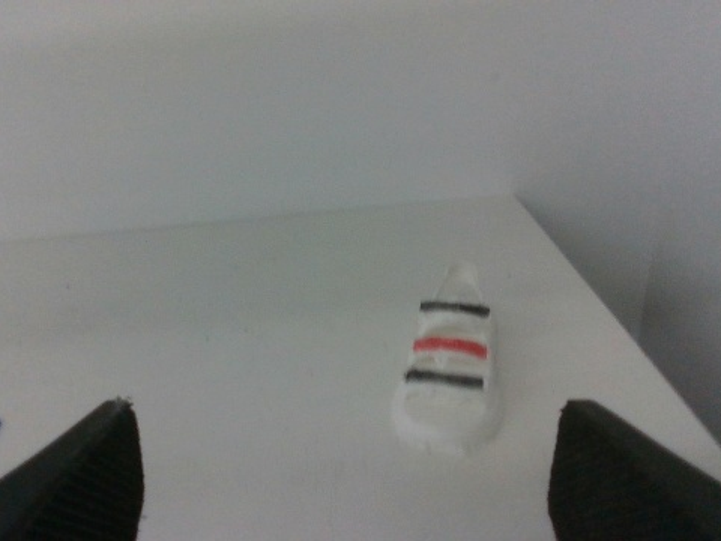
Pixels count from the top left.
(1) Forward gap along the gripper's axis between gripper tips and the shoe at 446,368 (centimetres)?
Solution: 22.9cm.
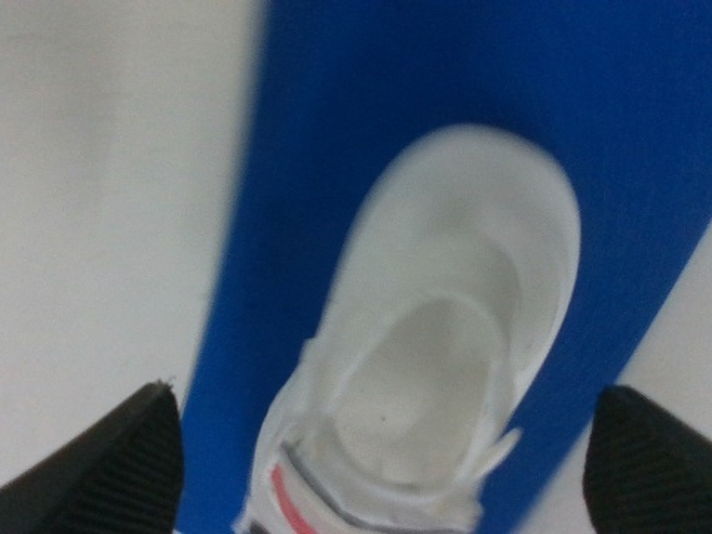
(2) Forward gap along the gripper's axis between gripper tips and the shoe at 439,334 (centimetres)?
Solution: 4.8cm.
